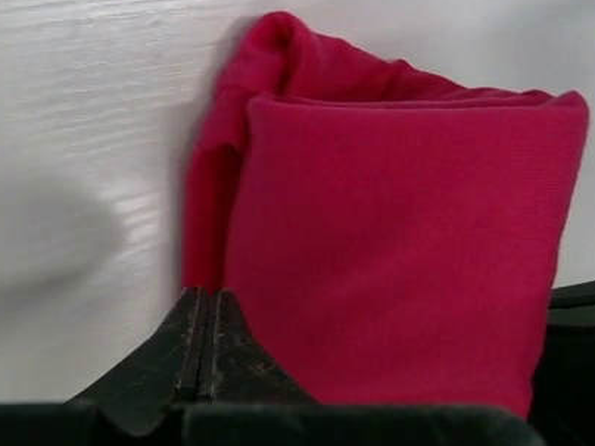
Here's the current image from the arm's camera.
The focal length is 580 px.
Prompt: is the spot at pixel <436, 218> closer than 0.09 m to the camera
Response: no

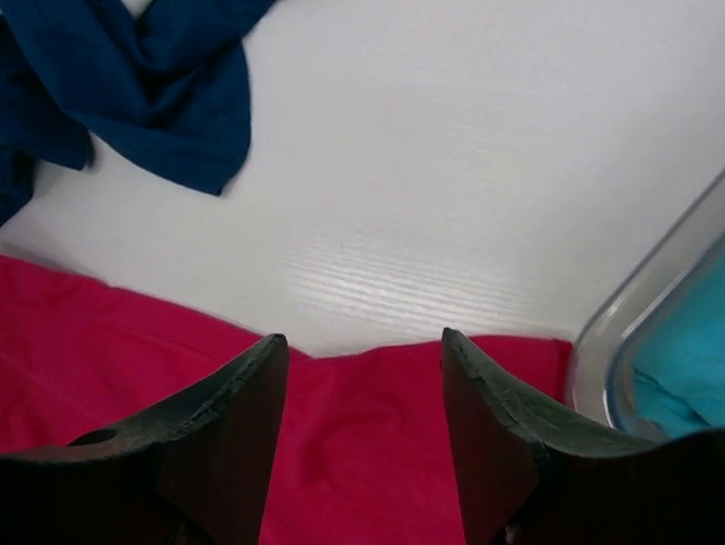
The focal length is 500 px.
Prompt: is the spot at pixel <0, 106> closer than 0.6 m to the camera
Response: yes

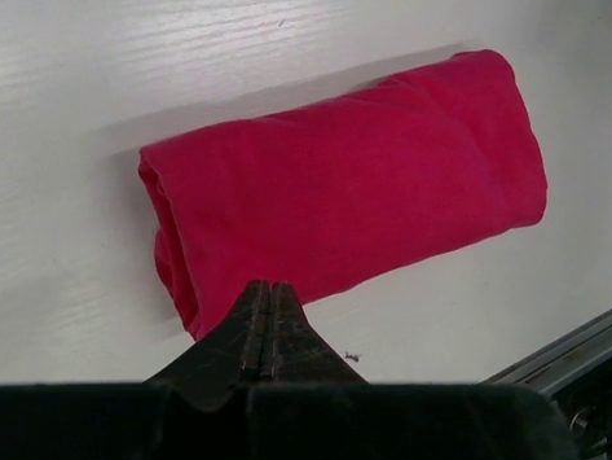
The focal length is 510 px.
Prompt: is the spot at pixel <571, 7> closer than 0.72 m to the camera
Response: yes

